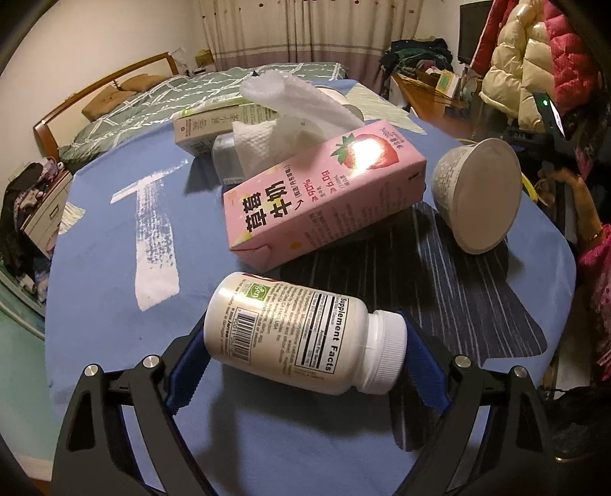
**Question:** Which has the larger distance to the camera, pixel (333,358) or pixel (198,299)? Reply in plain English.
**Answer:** Pixel (198,299).

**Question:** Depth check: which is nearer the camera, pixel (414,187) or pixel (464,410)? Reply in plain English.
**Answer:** Pixel (464,410), I think.

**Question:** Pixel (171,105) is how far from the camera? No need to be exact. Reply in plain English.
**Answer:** About 114 centimeters from the camera.

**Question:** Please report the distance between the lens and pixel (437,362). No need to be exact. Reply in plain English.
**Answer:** About 7 centimeters.

